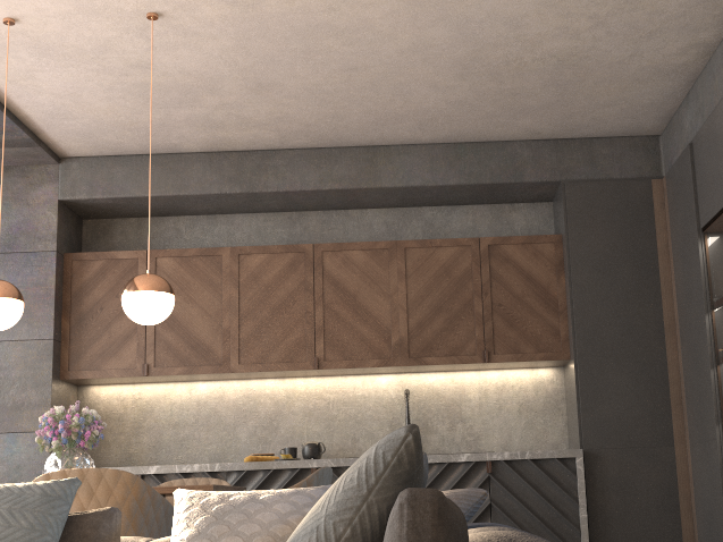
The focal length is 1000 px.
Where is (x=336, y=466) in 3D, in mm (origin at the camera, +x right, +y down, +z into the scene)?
(-155, 1228, 6270)

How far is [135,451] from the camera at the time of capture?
22.9 feet

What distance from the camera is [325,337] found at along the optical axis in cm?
672

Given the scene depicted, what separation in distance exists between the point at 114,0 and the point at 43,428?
2.03 meters

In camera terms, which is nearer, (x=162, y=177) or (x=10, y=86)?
(x=10, y=86)

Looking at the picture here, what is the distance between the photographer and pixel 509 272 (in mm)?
6738

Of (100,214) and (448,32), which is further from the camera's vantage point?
(100,214)

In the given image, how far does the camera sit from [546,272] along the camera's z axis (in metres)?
6.72

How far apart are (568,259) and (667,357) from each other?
91 centimetres

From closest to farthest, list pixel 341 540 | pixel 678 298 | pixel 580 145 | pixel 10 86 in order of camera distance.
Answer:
pixel 341 540
pixel 10 86
pixel 678 298
pixel 580 145

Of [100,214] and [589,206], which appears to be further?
[100,214]

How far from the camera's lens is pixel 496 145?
680 cm

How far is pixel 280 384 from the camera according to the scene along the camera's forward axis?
701cm

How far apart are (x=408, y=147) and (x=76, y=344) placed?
102 inches

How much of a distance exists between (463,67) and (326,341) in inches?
82.6

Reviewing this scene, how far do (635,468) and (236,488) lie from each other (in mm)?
2853

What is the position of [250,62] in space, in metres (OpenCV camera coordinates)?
(-0.60, -1.14, 5.56)

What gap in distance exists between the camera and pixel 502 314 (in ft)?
21.9

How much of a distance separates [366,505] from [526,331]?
17.3ft

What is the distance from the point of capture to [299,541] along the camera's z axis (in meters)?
1.51

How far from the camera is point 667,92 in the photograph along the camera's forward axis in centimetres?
604

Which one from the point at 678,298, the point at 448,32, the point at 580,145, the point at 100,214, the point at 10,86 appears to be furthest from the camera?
the point at 100,214

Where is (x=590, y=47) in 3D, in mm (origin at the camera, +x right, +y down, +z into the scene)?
(1247, -1218, 5422)
